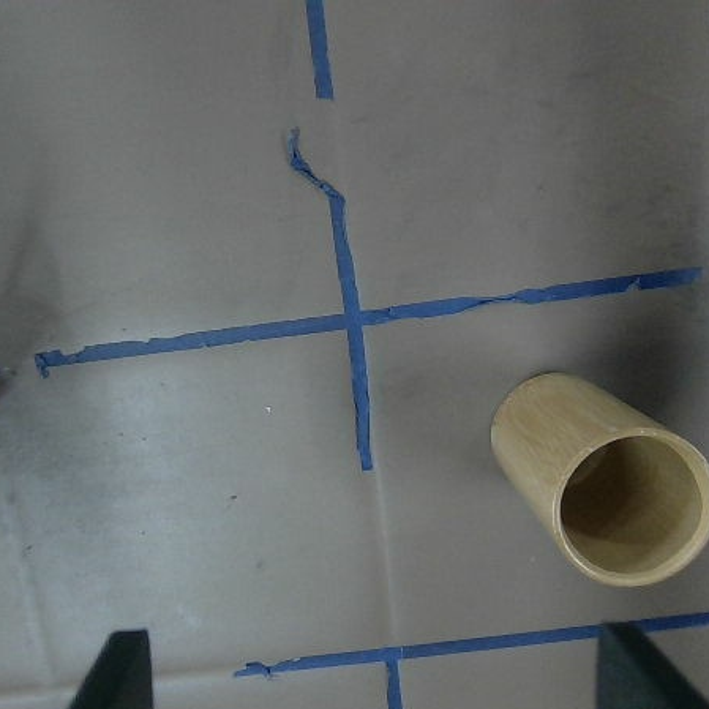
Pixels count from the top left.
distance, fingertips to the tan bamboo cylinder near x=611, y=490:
33.2 centimeters
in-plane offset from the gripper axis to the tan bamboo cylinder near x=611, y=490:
right 16.8 centimeters and down 3.7 centimeters
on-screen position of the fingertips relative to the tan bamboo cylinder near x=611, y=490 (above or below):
below
